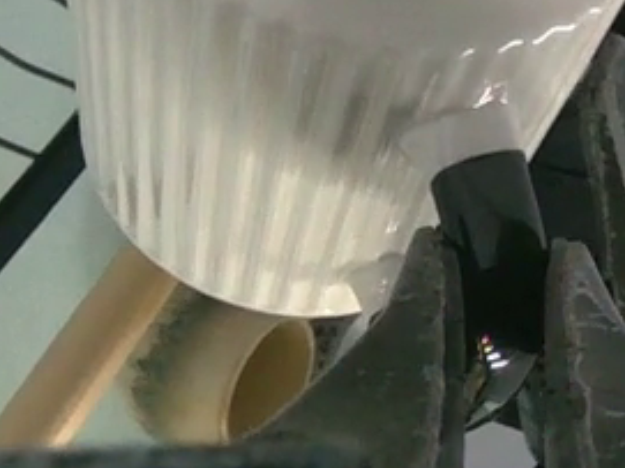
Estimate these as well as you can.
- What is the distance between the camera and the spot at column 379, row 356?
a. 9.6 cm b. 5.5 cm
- a.
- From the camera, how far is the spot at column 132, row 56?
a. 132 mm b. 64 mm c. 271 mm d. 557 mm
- a.
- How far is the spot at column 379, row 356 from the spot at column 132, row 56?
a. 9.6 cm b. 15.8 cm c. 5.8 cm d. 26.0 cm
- c.
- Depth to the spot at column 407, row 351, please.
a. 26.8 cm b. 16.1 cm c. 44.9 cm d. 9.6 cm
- d.
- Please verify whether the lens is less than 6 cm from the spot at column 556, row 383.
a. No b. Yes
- a.
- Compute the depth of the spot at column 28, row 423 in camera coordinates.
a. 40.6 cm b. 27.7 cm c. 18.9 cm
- b.
